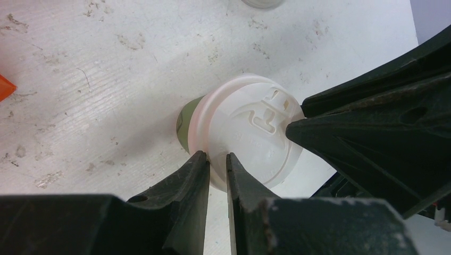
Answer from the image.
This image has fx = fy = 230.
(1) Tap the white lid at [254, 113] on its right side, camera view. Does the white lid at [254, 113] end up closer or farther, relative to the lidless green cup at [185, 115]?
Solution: Closer.
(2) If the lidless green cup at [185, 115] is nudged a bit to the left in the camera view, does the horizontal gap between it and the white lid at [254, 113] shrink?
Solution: No.
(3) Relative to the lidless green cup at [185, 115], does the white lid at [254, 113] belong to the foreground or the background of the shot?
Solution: The foreground.
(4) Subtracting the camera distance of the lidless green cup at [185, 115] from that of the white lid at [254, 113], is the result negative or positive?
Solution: Negative.
